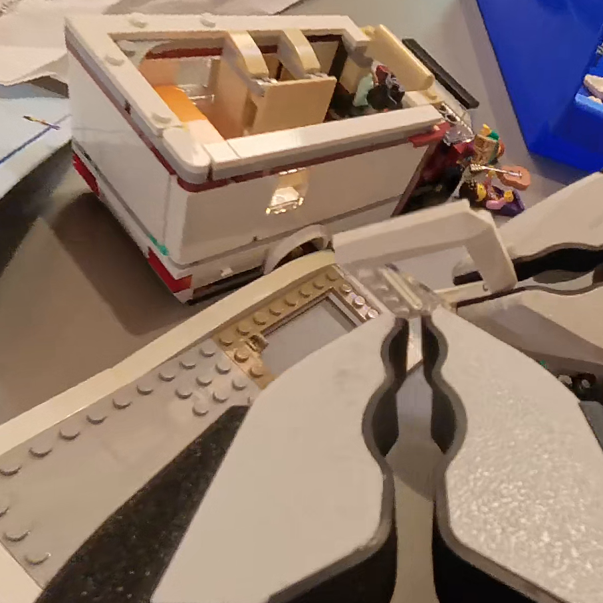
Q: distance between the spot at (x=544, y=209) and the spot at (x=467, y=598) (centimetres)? Approximately 12 centimetres.
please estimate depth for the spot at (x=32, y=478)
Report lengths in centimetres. The depth is 16 centimetres.
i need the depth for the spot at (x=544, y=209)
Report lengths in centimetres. Depth: 15 centimetres.
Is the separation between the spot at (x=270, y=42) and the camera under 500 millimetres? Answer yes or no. Yes
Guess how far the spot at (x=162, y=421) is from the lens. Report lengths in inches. I'd say 7 inches.
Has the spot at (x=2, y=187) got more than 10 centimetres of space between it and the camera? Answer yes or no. Yes
